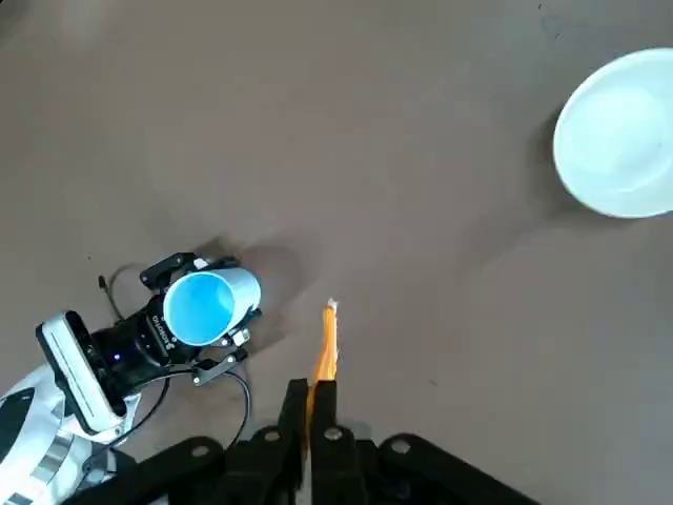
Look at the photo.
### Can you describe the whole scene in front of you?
A plain greyish-brown surface fills most of the view, with a white bowl at the upper right, partly cut off by the edge of the photo. At the lower left, another robot arm with a black gripper holds a cup that is light blue inside. At the bottom, black gripper fingers hold a thin orange object with a pale tip.

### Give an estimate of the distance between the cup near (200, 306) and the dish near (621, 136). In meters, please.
Roughly 0.425 m

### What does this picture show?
Two robot grippers over a plain surface, one holding a cup with a light blue inside and the other a thin orange object, with a white bowl off to the upper right.

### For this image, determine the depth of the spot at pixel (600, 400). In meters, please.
Roughly 0.391 m

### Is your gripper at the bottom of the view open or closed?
Closed on a thin orange object

